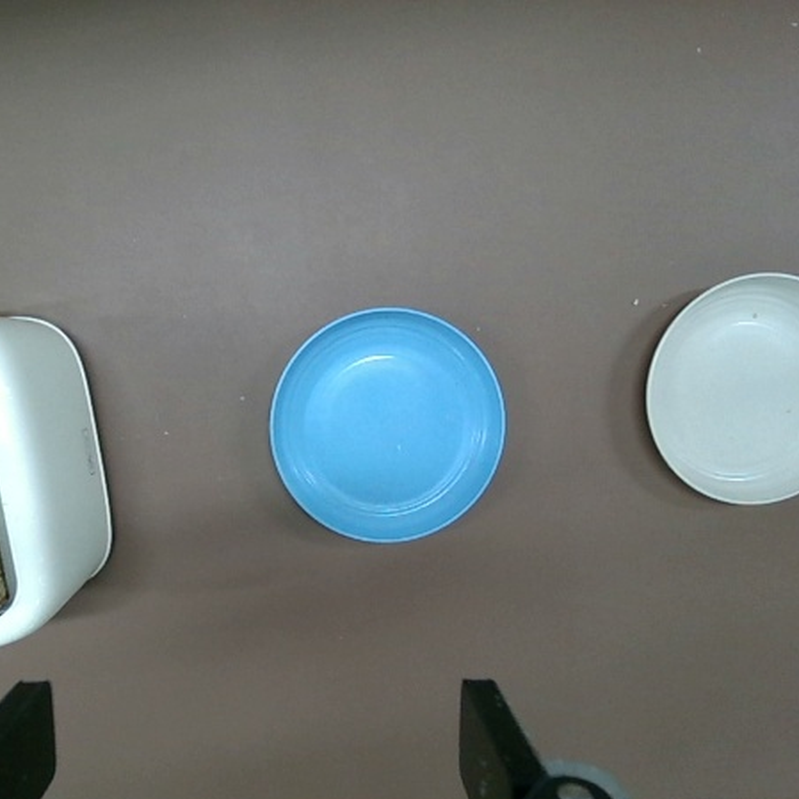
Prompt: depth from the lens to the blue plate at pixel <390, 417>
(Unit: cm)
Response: about 59.8 centimeters

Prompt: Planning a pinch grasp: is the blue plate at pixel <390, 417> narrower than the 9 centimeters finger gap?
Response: no

